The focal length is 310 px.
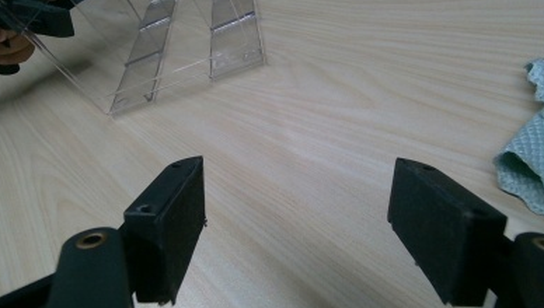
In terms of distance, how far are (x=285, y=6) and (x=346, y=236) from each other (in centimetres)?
24.2

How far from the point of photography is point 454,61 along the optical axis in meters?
0.184

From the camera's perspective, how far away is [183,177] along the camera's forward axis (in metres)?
0.083

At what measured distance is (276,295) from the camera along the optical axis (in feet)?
0.425

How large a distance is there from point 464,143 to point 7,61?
0.431m

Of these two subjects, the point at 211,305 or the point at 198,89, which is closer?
the point at 211,305

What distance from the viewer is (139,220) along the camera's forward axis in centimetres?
6.4

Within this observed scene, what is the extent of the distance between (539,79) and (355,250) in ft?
0.403

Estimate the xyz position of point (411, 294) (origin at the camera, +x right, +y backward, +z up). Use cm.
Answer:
(5.3, -11.5, -5.3)

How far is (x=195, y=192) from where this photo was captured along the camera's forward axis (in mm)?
89

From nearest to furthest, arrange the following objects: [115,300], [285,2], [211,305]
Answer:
[115,300], [211,305], [285,2]

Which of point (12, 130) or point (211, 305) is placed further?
point (12, 130)

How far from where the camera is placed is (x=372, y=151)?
16.1 cm

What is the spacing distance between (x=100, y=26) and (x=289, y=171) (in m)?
0.407

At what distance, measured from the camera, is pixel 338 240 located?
0.137m

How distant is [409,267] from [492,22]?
0.172m

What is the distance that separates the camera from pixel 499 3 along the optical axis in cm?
20.4

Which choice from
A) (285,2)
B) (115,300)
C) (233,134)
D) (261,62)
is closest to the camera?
(115,300)

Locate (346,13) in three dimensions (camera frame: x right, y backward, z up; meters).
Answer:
(0.062, -0.254, 0.117)

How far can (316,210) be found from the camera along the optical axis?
0.149 meters

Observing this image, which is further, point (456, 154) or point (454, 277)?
point (456, 154)

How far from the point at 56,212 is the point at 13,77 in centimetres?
31.8

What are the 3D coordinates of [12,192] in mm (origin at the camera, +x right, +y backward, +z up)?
(-207, -238, -31)
